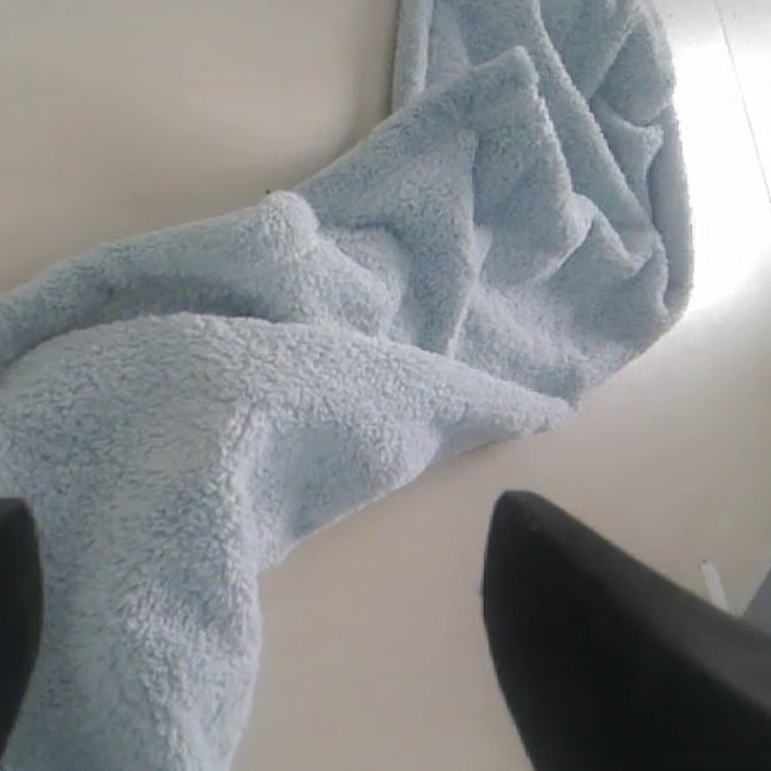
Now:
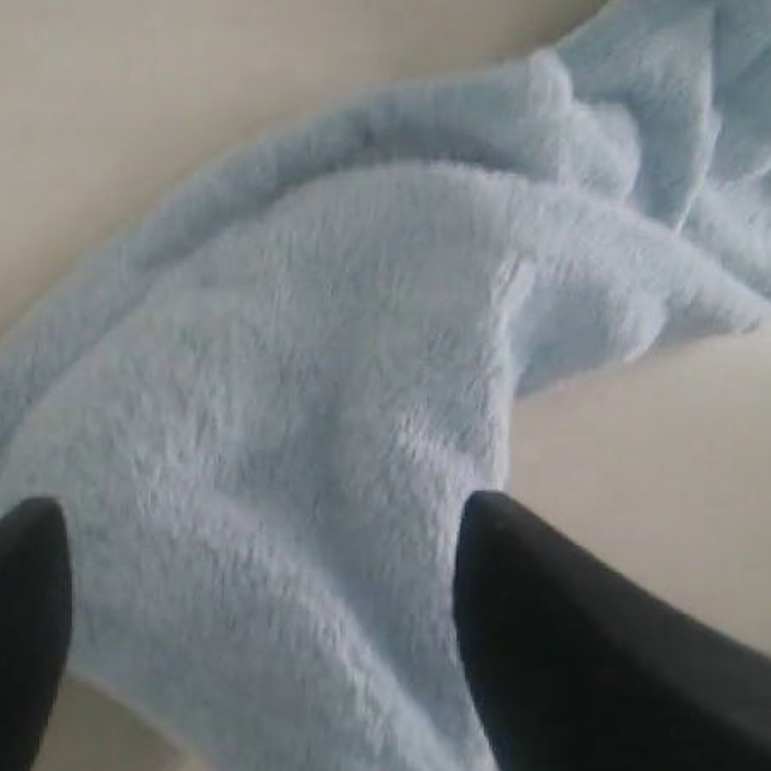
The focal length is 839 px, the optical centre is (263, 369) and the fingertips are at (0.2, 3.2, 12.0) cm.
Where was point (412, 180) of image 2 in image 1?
[146, 334]
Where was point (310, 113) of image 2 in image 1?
[43, 273]
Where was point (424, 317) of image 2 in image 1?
[157, 482]
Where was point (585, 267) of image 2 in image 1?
[328, 405]
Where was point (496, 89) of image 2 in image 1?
[231, 233]
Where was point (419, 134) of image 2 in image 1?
[161, 285]
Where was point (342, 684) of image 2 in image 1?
out of view
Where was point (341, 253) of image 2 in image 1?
[70, 421]
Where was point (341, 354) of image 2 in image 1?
[74, 532]
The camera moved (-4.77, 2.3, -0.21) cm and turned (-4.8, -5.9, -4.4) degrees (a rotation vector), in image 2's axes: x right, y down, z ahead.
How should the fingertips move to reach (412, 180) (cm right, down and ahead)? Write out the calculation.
Same point in image 1: (146, 334)
Lens distortion: small
Without the rotation = (146, 334) rotated by (4.8, 5.9, 4.4) degrees = (238, 258)
Parallax in x = 238 - 412 = -174 px
Pixels from centre = 238 - 263 = -25 px
Depth = (focal length * move right - pixels from centre * move ahead) / parallax = (839 * (-4.77) - (-25) * (-0.21)) / (-174) = (-4002.03 - 5.25) / (-174) = -4007.28 / (-174) = 23.0 cm
Right of the camera = (x - centre x) * depth / focal length = (412 - 263) * 23.0 / 839 = 4.1 cm
Down from the camera = (y - centre y) * depth / focal length = (180 - 369) * 23.0 / 839 = -5.2 cm
From the fingertips = (right, down, depth) - fingertips = (4.1, -5.2, 23.0) - (0.2, 3.2, 12.0) = (3.9, -8.4, 11.0) cm
Between the fingers? no
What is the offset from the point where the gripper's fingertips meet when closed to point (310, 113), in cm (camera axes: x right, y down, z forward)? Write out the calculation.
Same point in image 1: (43, 273)
Lens distortion: small
Without the rotation = (43, 273) rotated by (4.8, 5.9, 4.4) degrees = (141, 190)
Parallax in x = 141 - 310 = -169 px
Pixels from centre = 141 - 263 = -122 px
Depth = (focal length * move right - pixels from centre * move ahead) / parallax = (839 * (-4.77) - (-122) * (-0.21)) / (-169) = (-4002.03 - 25.62) / (-169) = -4027.65 / (-169) = 23.8 cm
Right of the camera = (x - centre x) * depth / focal length = (310 - 263) * 23.8 / 839 = 1.3 cm
Down from the camera = (y - centre y) * depth / focal length = (113 - 369) * 23.8 / 839 = -7.3 cm
From the fingertips = (right, down, depth) - fingertips = (1.3, -7.3, 23.8) - (0.2, 3.2, 12.0) = (1.1, -10.5, 11.8) cm
Between the fingers? no
